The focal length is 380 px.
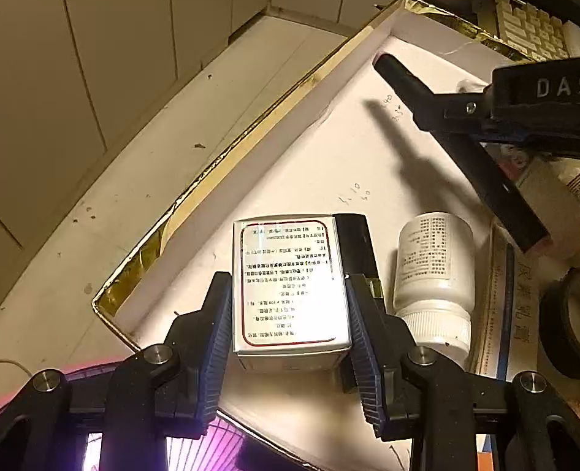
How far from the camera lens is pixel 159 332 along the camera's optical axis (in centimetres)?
13.2

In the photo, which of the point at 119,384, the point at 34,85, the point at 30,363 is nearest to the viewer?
the point at 119,384

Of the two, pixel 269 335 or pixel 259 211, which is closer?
pixel 269 335

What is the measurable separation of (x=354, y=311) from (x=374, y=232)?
7.7cm

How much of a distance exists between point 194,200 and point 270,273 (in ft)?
0.125

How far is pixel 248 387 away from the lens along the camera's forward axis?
0.127m

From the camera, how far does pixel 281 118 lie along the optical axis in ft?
0.507

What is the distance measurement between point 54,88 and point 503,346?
891 mm

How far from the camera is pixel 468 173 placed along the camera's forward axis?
15.4 cm

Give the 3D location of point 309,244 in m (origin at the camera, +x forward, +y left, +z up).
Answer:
(0.113, -0.006, -0.003)

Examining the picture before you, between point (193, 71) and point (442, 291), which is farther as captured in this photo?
point (193, 71)

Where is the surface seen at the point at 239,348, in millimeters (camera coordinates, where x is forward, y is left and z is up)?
(96, 13, -30)

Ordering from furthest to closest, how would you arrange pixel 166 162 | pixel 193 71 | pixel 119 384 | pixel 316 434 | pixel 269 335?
1. pixel 193 71
2. pixel 166 162
3. pixel 316 434
4. pixel 269 335
5. pixel 119 384

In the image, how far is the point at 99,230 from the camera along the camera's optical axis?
3.011ft

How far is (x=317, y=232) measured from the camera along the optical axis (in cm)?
11.5

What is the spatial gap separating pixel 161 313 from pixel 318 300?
0.065 m

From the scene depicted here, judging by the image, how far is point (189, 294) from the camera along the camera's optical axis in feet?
0.464

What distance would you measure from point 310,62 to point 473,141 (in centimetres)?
141.1

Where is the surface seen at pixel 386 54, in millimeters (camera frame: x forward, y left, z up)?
(179, -52, 95)

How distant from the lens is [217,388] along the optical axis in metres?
0.084

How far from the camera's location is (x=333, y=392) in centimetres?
13.1

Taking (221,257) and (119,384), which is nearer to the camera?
(119,384)

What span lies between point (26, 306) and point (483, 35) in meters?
1.037
